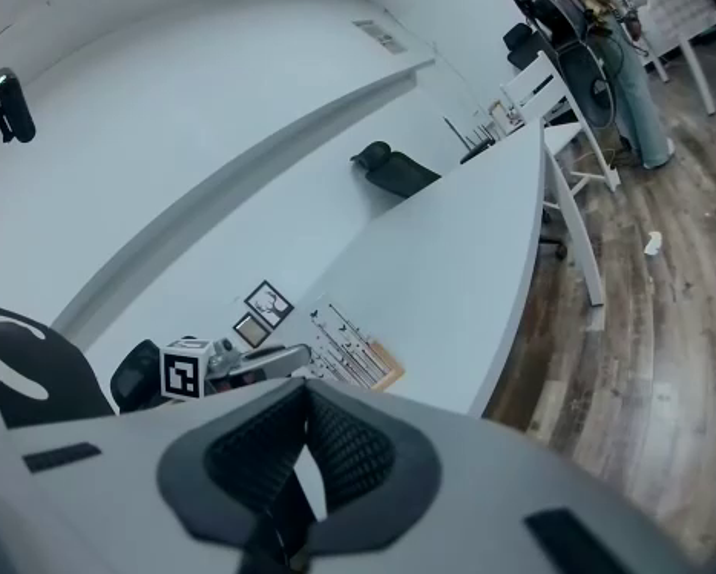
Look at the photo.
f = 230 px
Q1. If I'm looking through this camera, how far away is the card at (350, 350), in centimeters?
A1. Around 28.7 centimeters.

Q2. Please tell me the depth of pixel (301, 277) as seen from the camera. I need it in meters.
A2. That's 1.104 meters.

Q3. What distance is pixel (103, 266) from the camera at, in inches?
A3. 22.6 inches from the camera.

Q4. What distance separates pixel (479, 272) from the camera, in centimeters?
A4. The camera is 32.7 centimeters from pixel (479, 272).

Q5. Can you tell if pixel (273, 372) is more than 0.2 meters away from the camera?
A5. yep

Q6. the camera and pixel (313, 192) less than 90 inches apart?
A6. yep

